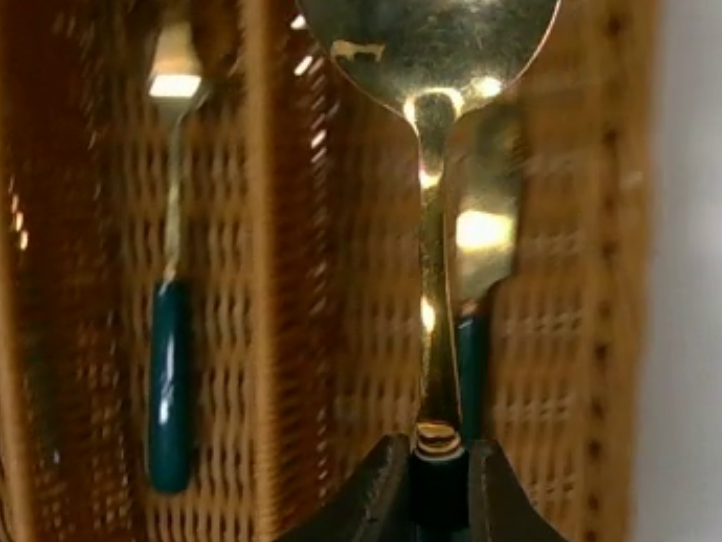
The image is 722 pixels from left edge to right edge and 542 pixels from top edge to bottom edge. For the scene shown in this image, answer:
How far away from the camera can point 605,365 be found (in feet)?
0.682

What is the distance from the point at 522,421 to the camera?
0.267m

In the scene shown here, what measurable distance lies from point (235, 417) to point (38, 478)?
0.217ft

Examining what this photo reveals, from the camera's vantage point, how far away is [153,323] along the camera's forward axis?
295 mm

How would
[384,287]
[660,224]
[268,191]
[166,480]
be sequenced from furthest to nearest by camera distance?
[166,480]
[384,287]
[660,224]
[268,191]

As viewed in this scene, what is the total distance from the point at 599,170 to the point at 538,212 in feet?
0.181

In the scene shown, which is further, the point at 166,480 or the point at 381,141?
the point at 166,480

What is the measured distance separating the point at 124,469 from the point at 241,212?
0.108 metres

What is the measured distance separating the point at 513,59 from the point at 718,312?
0.165m

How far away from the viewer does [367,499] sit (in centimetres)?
10.7

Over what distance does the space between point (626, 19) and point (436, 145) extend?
97 millimetres

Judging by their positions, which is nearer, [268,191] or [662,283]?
[268,191]

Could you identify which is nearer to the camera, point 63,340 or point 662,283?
point 662,283

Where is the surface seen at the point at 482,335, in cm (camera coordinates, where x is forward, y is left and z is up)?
(26.5, -4.0, -2.1)

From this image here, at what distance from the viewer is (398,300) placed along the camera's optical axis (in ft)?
0.903

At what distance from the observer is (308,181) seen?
0.841ft

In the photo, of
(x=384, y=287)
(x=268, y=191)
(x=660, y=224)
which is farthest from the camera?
(x=384, y=287)

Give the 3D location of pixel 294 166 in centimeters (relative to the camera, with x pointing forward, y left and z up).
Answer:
(24.8, 1.9, 3.0)

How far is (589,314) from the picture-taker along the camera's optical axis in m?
0.211

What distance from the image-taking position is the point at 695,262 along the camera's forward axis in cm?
25.2

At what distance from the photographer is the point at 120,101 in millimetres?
300

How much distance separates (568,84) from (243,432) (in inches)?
6.47

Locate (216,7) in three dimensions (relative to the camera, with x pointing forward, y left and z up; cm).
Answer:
(27.8, 4.5, 8.3)
